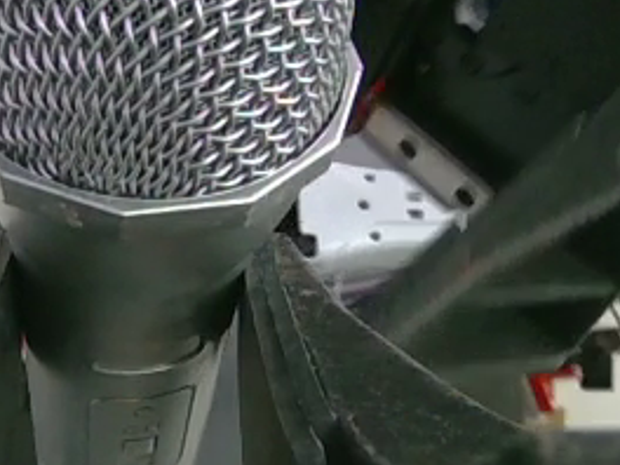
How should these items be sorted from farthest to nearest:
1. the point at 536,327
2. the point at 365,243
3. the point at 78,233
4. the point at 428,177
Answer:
the point at 365,243 → the point at 428,177 → the point at 536,327 → the point at 78,233

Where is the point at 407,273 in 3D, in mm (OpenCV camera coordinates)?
(18, 7, 182)

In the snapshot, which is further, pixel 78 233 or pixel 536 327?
pixel 536 327

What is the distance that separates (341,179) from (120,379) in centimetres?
39.4

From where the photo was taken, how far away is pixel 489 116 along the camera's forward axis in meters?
0.231

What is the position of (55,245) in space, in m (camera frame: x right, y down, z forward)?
(-0.030, 0.002, 0.106)

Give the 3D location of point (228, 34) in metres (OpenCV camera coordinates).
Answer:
(-0.008, -0.019, 0.089)

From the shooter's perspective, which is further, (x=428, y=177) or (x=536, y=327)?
(x=428, y=177)

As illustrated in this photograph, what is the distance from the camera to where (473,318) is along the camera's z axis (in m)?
0.193

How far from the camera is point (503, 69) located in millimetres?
221

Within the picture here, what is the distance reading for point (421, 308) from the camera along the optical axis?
0.180 meters

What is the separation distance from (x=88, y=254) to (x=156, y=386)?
40 millimetres

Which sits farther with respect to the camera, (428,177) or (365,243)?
(365,243)

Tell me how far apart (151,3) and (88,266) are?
3.7 centimetres

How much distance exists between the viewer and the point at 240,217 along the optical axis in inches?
4.07

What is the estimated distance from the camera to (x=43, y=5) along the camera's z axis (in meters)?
0.086

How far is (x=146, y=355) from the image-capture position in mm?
131

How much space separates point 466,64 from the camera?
0.757 feet

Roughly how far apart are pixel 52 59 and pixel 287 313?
0.039 metres

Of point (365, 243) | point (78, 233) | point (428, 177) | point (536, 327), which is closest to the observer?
point (78, 233)

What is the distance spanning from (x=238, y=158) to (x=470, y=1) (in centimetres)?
14.7

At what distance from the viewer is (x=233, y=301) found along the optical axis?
131mm

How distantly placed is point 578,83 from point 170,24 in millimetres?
145
